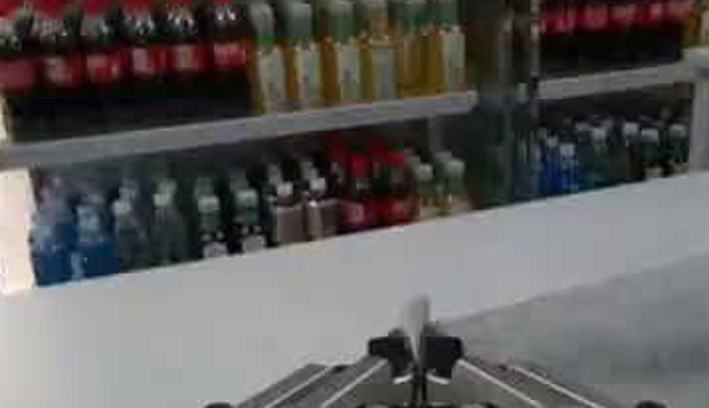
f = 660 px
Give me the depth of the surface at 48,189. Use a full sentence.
The camera is separated from the surface at 48,189 by 1.37 metres.
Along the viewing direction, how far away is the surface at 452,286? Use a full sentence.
The camera sees the surface at 452,286 at a depth of 0.41 metres.
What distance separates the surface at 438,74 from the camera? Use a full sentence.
The camera sees the surface at 438,74 at a depth of 1.29 metres.
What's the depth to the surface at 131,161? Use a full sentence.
From the lens, the surface at 131,161 is about 1.38 metres away.
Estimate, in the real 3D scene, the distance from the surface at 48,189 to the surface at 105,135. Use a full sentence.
The estimated distance from the surface at 105,135 to the surface at 48,189 is 0.33 metres.
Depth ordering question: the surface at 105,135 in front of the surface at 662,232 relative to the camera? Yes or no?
no
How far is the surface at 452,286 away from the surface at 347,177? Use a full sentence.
The vector from the surface at 452,286 to the surface at 347,177 has a length of 0.90 metres.
